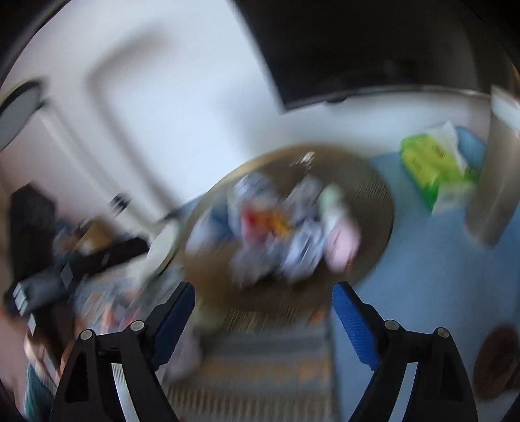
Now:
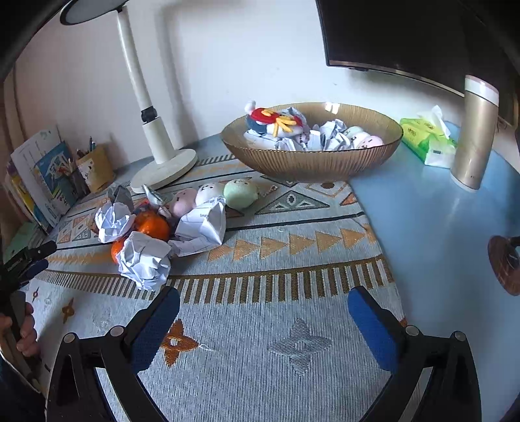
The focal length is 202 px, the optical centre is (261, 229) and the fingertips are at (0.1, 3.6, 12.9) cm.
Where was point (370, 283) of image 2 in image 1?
[311, 418]
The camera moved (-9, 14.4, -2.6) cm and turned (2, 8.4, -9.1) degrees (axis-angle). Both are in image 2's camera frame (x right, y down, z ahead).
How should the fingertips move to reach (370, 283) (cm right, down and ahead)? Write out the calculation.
Same point in image 1: (311, 418)
Lens distortion: too large to triangulate
Estimated depth: about 14.6 cm
Right of the camera: about 9.0 cm
Down from the camera: about 4.6 cm
Offset = (right, down, depth) - fingertips = (9.0, 4.6, 14.6) - (0.1, 3.6, 12.9) = (8.9, 1.0, 1.7) cm
Between the fingers? no
